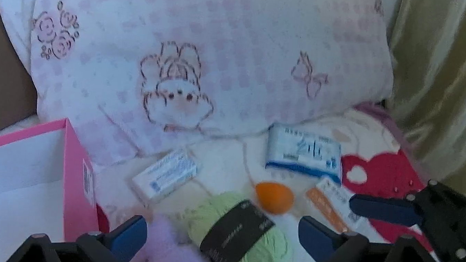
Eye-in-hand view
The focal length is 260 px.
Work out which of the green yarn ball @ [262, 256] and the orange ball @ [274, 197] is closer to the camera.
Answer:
Closer: the green yarn ball
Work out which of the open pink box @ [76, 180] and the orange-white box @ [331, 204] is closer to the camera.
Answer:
Closer: the open pink box
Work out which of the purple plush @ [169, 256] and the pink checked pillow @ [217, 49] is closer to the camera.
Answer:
Closer: the purple plush
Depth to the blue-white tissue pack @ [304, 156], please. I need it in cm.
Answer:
36.9 cm.
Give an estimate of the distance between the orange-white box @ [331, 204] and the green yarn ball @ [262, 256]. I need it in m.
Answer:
Just about 0.137 m.
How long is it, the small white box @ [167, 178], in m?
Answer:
I'd guess 0.086 m.
